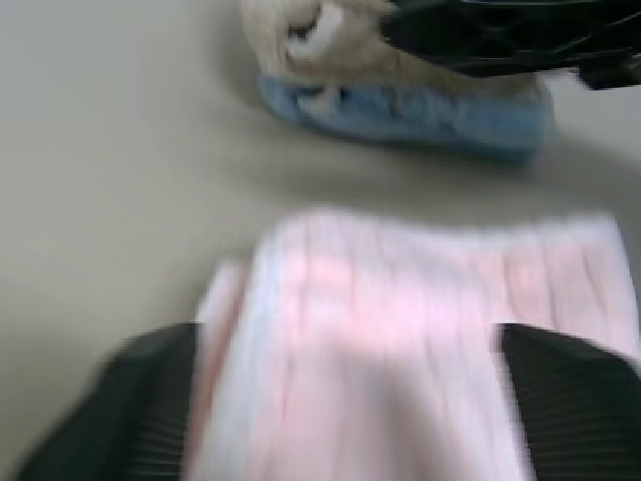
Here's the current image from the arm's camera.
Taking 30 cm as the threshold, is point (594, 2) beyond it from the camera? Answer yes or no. No
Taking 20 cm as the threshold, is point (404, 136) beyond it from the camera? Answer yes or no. Yes
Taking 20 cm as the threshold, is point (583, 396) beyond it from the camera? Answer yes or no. No
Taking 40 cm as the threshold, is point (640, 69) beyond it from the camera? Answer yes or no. No
